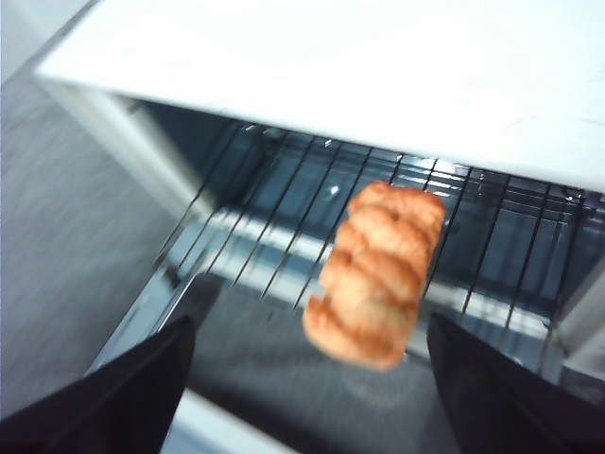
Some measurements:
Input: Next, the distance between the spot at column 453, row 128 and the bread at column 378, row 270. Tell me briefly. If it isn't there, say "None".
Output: It's about 0.092m.
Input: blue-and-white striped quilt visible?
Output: No.
